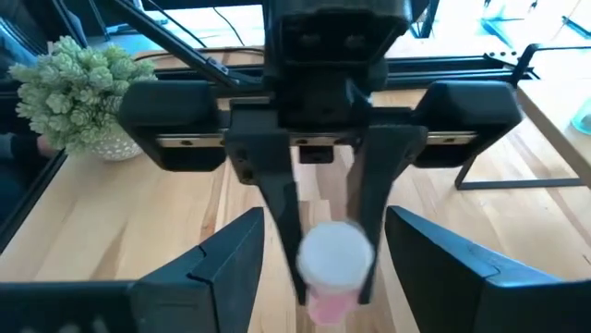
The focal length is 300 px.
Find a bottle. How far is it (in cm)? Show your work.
Location: (335, 253)
Endpoints: (300, 273), (367, 273)
Size in the image = 367 - 300 = 67 px
True size ≈ 2.4 cm
Distance from the camera = focal length · true size / size in the image = 300 · 2.4 / 67 = 10.7 cm
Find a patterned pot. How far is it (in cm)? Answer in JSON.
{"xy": [115, 148], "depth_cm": 37.6}
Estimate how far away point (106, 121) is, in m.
0.339
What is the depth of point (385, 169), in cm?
14.0
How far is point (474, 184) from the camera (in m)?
0.370
